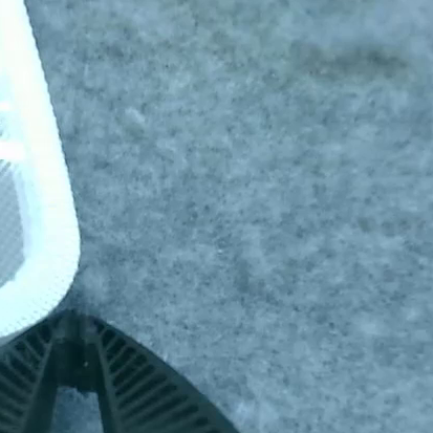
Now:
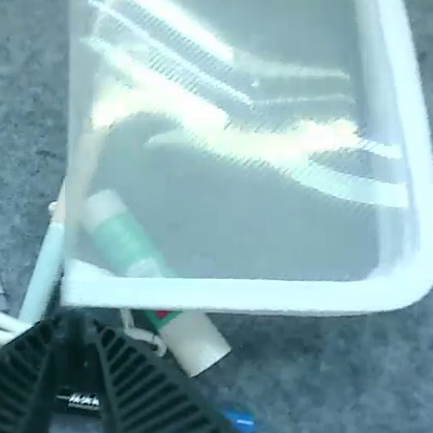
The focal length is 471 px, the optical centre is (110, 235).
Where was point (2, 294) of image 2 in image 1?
out of view
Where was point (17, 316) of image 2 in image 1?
out of view
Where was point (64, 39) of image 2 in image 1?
out of view
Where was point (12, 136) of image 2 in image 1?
out of view
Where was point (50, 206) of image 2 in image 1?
out of view
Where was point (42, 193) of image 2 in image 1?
out of view
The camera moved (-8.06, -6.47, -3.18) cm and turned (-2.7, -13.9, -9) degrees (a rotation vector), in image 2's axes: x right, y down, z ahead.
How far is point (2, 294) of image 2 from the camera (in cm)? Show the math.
In image 1: out of view, so can't triangulate
Estimated depth ≈ 21.5 cm
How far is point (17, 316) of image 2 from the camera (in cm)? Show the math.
In image 1: out of view, so can't triangulate
Estimated depth ≈ 21.4 cm
